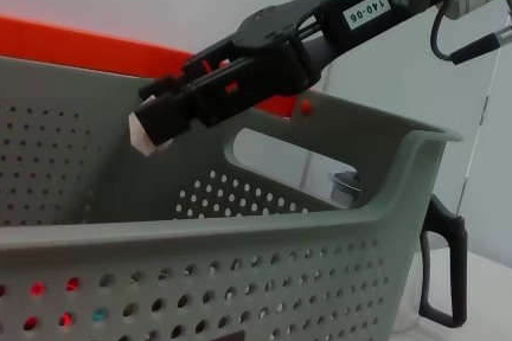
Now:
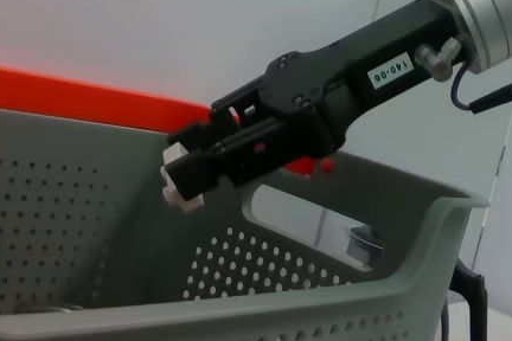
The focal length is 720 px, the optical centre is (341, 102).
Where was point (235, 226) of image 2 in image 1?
[217, 169]
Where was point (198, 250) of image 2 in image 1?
[182, 193]
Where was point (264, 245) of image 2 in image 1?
[247, 187]
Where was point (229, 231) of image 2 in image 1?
[212, 174]
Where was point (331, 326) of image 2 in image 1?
[306, 250]
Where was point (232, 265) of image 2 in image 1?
[216, 207]
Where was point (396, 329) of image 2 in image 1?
[371, 257]
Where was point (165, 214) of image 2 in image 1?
[148, 159]
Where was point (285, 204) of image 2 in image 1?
[268, 151]
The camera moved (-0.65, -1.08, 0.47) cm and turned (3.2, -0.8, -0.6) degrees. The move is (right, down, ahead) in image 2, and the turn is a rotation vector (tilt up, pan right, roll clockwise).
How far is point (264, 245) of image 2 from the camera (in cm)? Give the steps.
Same point in image 1: (247, 187)
Lens distortion: small
Corrected for the turn = (247, 187) rotated by (-3.2, 0.8, 0.6) degrees = (255, 227)
Disparity in y = 227 - 245 = -18 px
Pixels from centre = 227 - 102 = 125 px
Depth = (focal length * move down - pixels from centre * move ahead) / disparity = (720 * (-1.08) - 125 * 0.47) / (-18) = (-777.6 - 58.75) / (-18) = -836.35 / (-18) = 46.5 cm
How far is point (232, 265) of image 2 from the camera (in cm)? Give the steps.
Same point in image 1: (216, 207)
Lens distortion: small
Corrected for the turn = (216, 207) rotated by (-3.2, 0.8, 0.6) degrees = (224, 247)
Disparity in y = 247 - 265 = -18 px
Pixels from centre = 247 - 102 = 145 px
Depth = (focal length * move down - pixels from centre * move ahead) / disparity = (720 * (-1.08) - 145 * 0.47) / (-18) = (-777.6 - 68.15) / (-18) = -845.75 / (-18) = 47.0 cm
